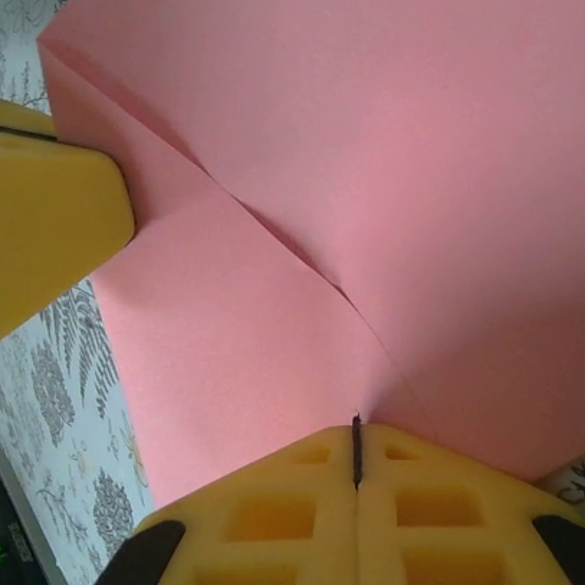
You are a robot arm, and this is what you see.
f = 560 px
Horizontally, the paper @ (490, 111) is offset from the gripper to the right.
